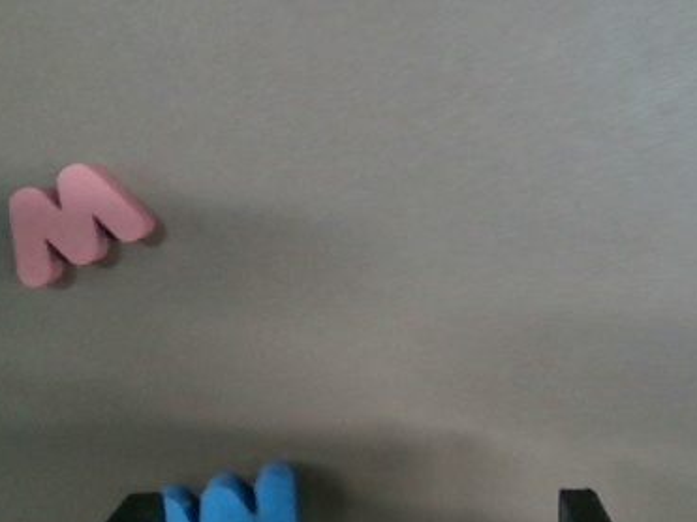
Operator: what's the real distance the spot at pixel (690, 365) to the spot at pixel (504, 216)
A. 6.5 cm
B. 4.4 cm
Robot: A.
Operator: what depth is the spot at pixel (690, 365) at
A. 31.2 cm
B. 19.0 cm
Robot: B.
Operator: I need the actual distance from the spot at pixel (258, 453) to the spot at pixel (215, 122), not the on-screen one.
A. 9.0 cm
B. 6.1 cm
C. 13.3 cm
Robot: A.
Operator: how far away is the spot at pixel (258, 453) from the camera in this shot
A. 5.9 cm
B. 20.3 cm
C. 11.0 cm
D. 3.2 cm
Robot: B.
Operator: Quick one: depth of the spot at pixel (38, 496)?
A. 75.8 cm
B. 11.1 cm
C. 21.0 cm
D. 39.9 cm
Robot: C.
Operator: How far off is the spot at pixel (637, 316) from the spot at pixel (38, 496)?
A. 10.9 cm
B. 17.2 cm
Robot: B.
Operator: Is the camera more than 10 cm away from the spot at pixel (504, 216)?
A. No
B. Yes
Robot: B.
